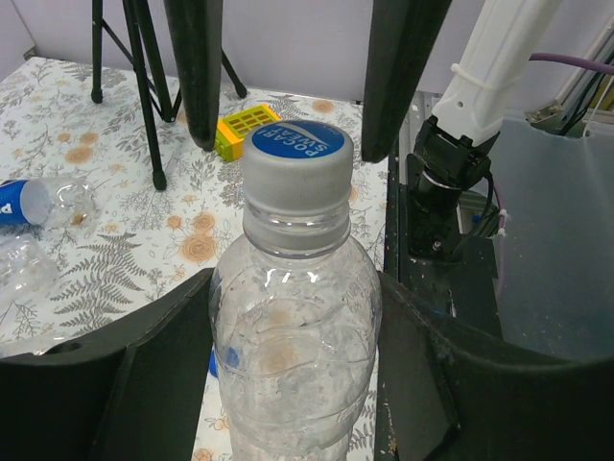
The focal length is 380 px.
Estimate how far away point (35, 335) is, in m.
0.40
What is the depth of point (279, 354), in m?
0.12
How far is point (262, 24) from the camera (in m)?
0.67
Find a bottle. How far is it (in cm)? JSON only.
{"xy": [295, 303], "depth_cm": 11.0}
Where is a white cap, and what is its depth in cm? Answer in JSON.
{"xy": [297, 160], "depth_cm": 8.9}
